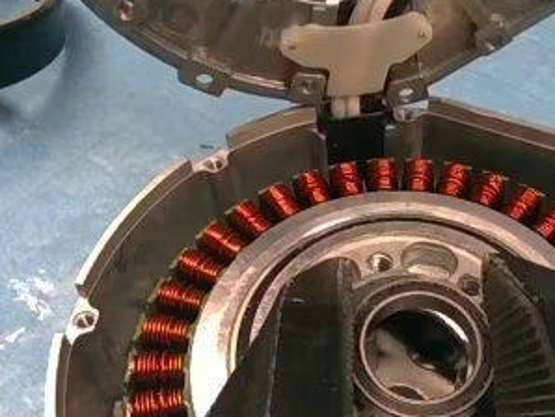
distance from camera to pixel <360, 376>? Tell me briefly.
That's 9.6cm.

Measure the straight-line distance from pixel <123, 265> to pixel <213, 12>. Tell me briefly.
That's roughly 4.2cm.

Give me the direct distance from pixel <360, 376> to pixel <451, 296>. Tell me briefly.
Somewhere around 1.8cm.

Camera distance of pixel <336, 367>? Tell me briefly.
Around 7.6cm.

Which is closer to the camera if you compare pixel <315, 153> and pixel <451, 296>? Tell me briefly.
I'd say pixel <451, 296>.

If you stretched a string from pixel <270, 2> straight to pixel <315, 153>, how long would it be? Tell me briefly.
3.0cm

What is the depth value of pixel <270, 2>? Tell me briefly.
11.6cm, roughly.

